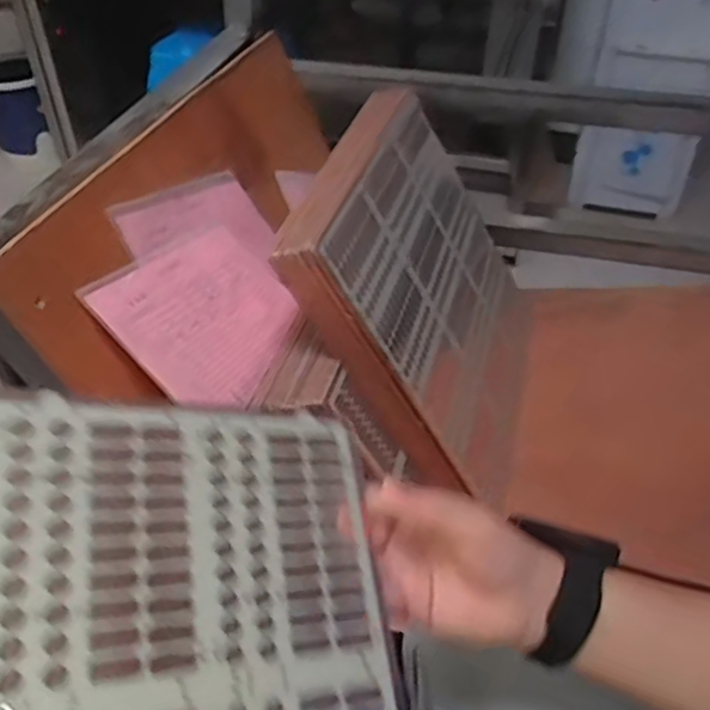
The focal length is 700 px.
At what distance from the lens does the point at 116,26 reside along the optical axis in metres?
1.571

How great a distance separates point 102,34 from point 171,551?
1.611 meters

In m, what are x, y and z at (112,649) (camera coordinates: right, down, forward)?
(-0.099, 0.121, 0.286)

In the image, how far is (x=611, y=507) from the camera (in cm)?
73.8

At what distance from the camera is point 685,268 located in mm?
1058

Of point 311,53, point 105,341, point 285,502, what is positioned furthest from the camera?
point 311,53

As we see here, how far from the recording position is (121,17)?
1.540 m

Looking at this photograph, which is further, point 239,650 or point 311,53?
point 311,53

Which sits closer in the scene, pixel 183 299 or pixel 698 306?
pixel 183 299

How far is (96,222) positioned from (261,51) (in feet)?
1.302

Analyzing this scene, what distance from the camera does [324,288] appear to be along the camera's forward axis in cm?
60.2

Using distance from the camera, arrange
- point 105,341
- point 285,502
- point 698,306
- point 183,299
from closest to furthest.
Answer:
point 285,502 → point 105,341 → point 183,299 → point 698,306

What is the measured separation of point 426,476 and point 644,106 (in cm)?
60.4

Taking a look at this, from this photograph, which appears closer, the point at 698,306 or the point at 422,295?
the point at 422,295

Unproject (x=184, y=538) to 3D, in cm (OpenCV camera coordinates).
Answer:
(-7.9, 8.5, 32.3)

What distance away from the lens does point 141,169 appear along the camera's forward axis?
2.192ft

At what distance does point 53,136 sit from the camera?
175.7cm

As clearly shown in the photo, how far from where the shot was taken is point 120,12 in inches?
60.19

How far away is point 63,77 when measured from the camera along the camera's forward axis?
173.3 centimetres

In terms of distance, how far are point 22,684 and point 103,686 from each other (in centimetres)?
3.0

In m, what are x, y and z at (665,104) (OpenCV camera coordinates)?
(0.417, -0.337, 0.938)

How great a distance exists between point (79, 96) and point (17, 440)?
1728 mm

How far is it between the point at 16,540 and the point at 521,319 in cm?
80.1
